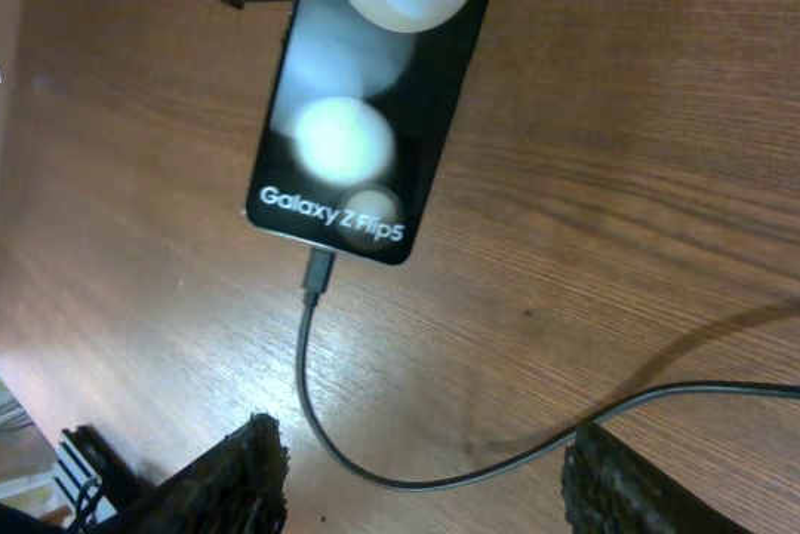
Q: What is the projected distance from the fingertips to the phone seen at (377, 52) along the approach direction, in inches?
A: ~5.2 in
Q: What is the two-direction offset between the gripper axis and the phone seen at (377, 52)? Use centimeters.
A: 2.1 cm left, 6.9 cm up
